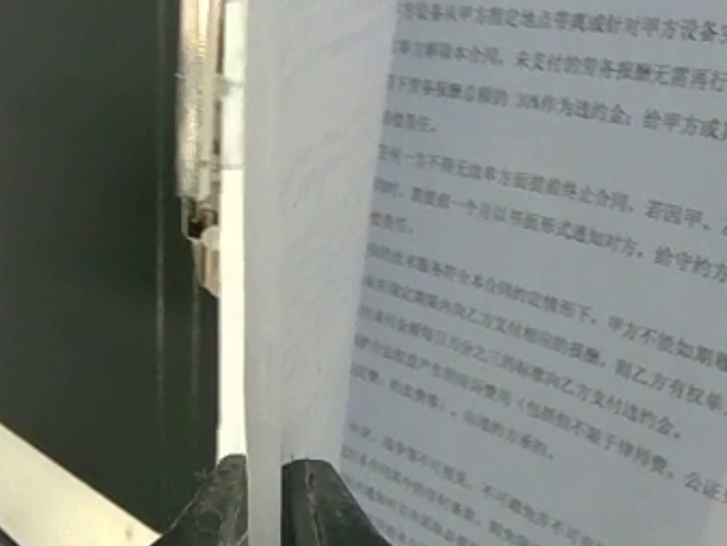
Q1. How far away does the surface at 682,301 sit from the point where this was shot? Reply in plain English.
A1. From the lens, the surface at 682,301 is about 19.9 centimetres away.

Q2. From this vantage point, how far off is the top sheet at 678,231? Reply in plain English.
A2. The depth of the top sheet at 678,231 is 19.9 centimetres.

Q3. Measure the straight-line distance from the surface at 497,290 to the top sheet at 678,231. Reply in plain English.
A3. A straight line from the surface at 497,290 to the top sheet at 678,231 would be 4.8 centimetres long.

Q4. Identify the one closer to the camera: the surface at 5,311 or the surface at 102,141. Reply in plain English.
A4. Comparing how far the surface at 5,311 and the surface at 102,141 are from the camera, the nearer is the surface at 102,141.

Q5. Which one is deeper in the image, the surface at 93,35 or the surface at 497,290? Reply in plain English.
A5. Checking the surface at 497,290 against the surface at 93,35, the farther from the camera turns out to be the surface at 93,35.

